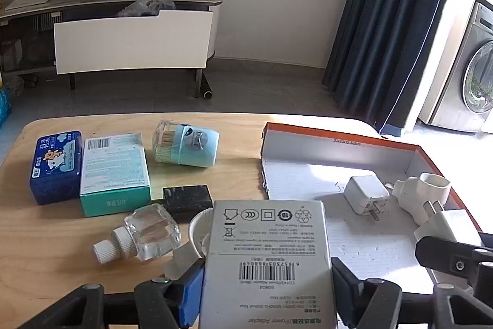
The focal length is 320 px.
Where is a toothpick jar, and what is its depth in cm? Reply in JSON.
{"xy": [187, 145], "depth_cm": 33.0}
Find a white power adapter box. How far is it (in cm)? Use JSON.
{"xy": [268, 264], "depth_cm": 13.4}
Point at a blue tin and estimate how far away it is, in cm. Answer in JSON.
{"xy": [56, 166], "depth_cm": 26.8}
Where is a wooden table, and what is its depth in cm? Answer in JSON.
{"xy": [36, 252], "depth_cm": 22.6}
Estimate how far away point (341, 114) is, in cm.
144.8
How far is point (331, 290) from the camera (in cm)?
12.5
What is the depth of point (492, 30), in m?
1.279
